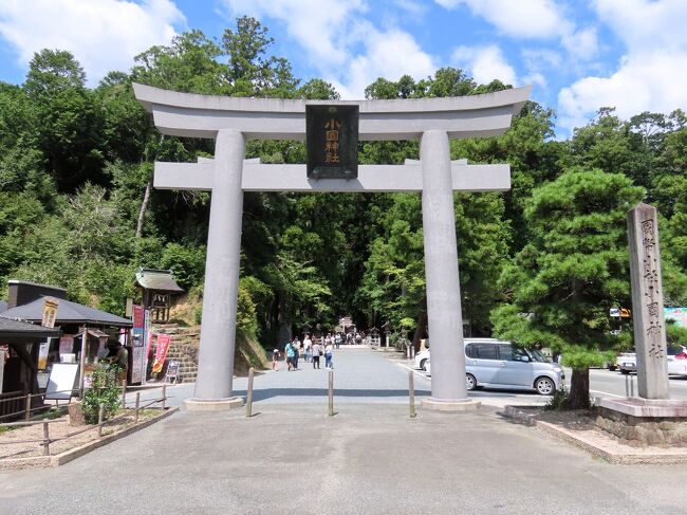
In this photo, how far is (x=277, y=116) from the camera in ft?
45.8

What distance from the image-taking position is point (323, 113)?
13.4 meters

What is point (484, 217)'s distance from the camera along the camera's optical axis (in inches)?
1377

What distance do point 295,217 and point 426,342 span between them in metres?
17.5

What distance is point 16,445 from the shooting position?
873cm

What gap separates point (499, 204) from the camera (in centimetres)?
3684

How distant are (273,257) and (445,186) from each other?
25860 mm

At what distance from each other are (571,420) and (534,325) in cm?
200

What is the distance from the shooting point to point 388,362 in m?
33.4

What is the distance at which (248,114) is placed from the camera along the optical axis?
13953 millimetres

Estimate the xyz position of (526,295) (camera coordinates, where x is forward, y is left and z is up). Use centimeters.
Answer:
(1058, -372, -77)

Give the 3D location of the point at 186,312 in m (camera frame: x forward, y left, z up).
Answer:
(28.86, 8.69, -3.04)

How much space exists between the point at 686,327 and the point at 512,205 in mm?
37604

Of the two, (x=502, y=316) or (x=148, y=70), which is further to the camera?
(x=148, y=70)

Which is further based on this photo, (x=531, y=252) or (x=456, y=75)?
(x=456, y=75)

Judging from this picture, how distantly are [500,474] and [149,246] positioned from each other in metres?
29.8

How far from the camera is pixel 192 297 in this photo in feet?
98.1

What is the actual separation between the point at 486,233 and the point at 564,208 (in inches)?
941

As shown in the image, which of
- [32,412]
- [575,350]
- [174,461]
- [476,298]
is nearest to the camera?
[174,461]

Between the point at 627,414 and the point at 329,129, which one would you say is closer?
the point at 627,414

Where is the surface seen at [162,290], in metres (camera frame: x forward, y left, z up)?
(22.55, 7.84, -1.42)

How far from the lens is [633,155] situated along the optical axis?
48.5m

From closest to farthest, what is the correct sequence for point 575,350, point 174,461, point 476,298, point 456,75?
point 174,461, point 575,350, point 476,298, point 456,75
